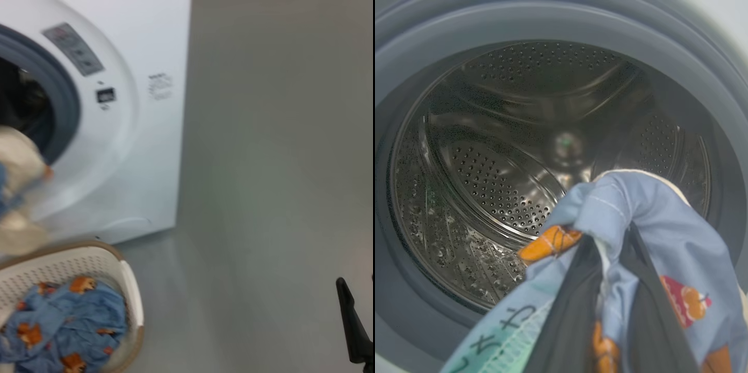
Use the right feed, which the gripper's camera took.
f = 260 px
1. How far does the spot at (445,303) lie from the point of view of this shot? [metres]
I'd say 0.277 metres.
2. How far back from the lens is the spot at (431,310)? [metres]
Depth: 0.259 metres.
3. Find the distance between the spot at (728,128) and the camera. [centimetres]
Roughly 13.2 centimetres.
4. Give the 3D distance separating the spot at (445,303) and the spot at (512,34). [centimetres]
Best guess: 25.7 centimetres.
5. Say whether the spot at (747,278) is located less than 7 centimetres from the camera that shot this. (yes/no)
no
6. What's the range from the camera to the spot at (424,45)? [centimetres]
Depth: 11.4 centimetres.
